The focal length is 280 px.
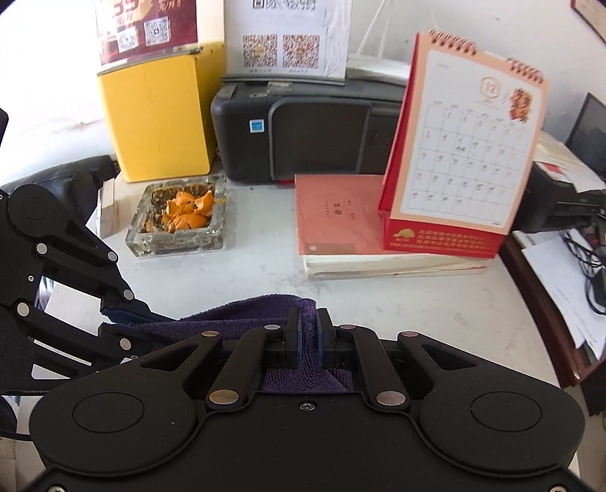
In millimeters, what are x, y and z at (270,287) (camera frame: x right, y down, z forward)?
(-41, 47, 326)

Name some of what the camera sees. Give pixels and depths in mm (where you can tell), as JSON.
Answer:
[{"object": "yellow box", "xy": [159, 113], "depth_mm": 387}, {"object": "red desk calendar", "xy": [466, 151], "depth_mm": 248}, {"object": "red notebook", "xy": [341, 215], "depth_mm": 372}, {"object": "black printer", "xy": [311, 139], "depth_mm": 394}, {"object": "towel", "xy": [246, 314]}, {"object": "glass ashtray", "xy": [177, 223]}]

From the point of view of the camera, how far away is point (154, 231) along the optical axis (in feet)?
1.202

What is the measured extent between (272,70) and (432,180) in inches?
13.04

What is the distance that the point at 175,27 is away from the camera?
1.027 ft

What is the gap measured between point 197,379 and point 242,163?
405 millimetres

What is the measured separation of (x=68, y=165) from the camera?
50.9 cm

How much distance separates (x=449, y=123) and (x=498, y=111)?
0.200 ft

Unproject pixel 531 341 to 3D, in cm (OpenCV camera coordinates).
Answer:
(29.7, 12.5, 27.0)

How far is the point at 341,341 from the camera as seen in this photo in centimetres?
9.9

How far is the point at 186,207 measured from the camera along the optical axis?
14.71 inches

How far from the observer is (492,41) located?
1.606ft

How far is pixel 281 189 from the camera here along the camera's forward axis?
1.520ft

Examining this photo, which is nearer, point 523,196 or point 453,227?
point 453,227

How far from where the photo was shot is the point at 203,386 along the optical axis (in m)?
0.067

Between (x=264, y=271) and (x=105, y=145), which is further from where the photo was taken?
(x=105, y=145)

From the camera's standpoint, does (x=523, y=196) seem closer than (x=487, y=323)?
No

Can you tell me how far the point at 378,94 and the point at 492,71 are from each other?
0.683 ft
